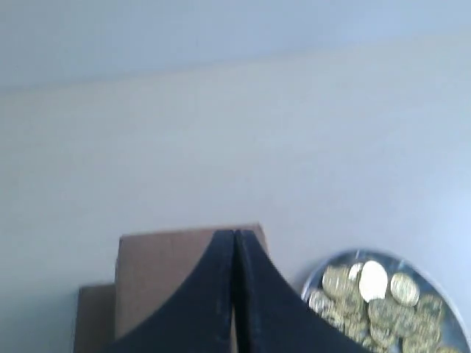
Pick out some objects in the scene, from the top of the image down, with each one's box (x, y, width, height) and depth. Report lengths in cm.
1. brown cardboard box: [115, 224, 151, 114]; 30.5 cm
2. round metal bowl: [301, 249, 170, 104]; 42.9 cm
3. gold coin: [359, 260, 30, 42]; 43.3 cm
4. gold coin: [348, 263, 16, 18]; 43.7 cm
5. gold coin: [322, 266, 32, 33]; 42.2 cm
6. gold coin: [390, 272, 29, 34]; 43.3 cm
7. gold coin: [308, 289, 26, 26]; 40.8 cm
8. gold coin: [337, 289, 27, 26]; 41.5 cm
9. gold coin: [417, 293, 28, 29]; 42.6 cm
10. gold coin: [368, 299, 31, 30]; 41.4 cm
11. gold coin: [347, 303, 21, 19]; 41.3 cm
12. gold coin: [394, 306, 24, 32]; 41.2 cm
13. gold coin: [415, 314, 26, 32]; 41.1 cm
14. gold coin: [344, 318, 24, 25]; 40.2 cm
15. gold coin: [369, 324, 27, 25]; 40.1 cm

